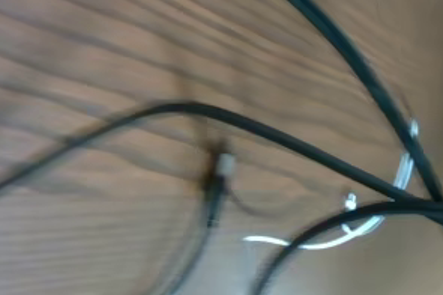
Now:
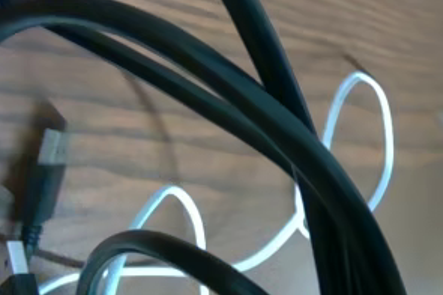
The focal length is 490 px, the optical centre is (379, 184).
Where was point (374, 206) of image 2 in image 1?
hidden
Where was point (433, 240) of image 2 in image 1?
[372, 264]
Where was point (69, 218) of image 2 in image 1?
[72, 199]
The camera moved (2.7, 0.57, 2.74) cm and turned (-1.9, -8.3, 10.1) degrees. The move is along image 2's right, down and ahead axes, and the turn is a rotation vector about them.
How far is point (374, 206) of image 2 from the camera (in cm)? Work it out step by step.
In image 1: hidden, so can't triangulate
Estimated depth ~ 37.3 cm
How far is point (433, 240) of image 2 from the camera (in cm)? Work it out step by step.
In image 1: (372, 264)
Lens distortion: small
Corrected for the turn = (372, 264) rotated by (1.9, 8.3, -10.1) degrees = (456, 242)
Disparity in x = 456 - 433 = 23 px
Pixels from centre = 456 - 379 = 77 px
Depth = (focal length * move right - pixels from centre * move ahead) / disparity = (490 * 2.7 - 77 * 2.74) / 23 = (1323 - 210.98) / 23 = 1112.02 / 23 = 48.3 cm
